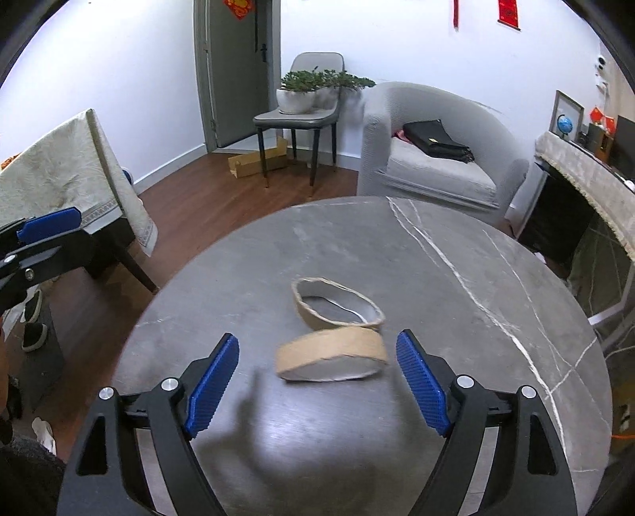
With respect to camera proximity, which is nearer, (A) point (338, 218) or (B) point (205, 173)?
(A) point (338, 218)

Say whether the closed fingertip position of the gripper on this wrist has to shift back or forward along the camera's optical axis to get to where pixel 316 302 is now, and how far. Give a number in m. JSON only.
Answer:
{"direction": "forward", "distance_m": 0.052}

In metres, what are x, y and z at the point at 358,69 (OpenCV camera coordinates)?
(0.242, -1.182, 1.081)

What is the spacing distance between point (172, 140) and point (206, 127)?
0.387 metres

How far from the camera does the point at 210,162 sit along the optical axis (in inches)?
70.71

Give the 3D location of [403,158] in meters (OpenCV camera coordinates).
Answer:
(0.329, -0.416, 0.828)

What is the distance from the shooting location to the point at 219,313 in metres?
0.171

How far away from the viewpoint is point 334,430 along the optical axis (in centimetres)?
11.6

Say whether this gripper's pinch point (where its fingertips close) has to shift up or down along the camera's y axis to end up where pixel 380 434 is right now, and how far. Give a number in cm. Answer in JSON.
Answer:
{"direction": "down", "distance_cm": 5.9}

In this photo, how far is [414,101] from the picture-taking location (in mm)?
988

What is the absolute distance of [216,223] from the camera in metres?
1.135

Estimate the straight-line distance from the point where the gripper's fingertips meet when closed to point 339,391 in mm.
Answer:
40

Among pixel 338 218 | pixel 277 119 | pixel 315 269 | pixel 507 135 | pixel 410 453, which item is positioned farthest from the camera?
pixel 277 119

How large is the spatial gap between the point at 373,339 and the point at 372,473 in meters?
0.081

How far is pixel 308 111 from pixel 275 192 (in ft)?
1.681

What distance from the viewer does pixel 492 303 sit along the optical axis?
178 mm

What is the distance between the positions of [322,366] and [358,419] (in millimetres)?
42

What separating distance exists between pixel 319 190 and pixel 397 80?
84.0 centimetres

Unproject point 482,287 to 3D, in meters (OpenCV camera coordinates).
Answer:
(0.155, 0.018, 0.192)

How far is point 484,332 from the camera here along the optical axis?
0.159 metres

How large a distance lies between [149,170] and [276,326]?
2040 mm

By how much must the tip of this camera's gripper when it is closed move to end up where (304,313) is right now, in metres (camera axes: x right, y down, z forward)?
(-0.010, -0.006, 0.029)

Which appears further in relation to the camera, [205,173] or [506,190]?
[205,173]

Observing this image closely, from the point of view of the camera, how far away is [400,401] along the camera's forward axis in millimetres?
127

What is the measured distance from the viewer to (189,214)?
1214mm

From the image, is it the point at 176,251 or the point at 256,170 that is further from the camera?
the point at 256,170

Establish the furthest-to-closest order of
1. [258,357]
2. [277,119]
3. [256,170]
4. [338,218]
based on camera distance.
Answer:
[256,170], [277,119], [338,218], [258,357]
